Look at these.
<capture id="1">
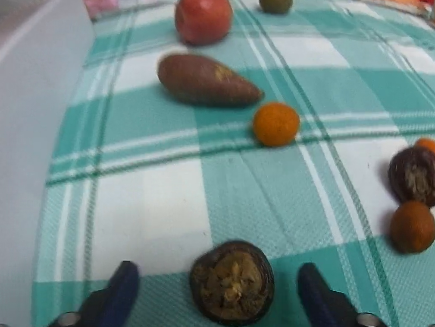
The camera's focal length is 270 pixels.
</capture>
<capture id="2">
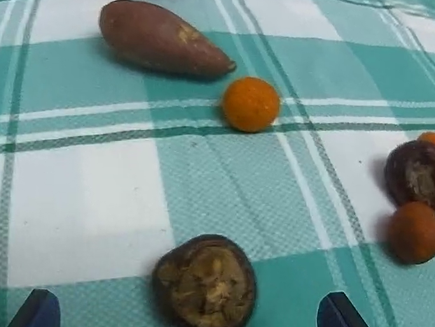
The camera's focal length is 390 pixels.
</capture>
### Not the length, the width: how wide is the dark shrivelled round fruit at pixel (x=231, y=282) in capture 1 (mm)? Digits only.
39

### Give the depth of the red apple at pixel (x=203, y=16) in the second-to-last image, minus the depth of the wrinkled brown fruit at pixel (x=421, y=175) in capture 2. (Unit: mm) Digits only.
40

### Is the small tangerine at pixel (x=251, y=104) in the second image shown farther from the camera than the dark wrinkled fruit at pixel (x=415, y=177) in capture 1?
Yes.

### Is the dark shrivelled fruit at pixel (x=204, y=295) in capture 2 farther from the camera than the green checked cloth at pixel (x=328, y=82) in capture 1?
No.

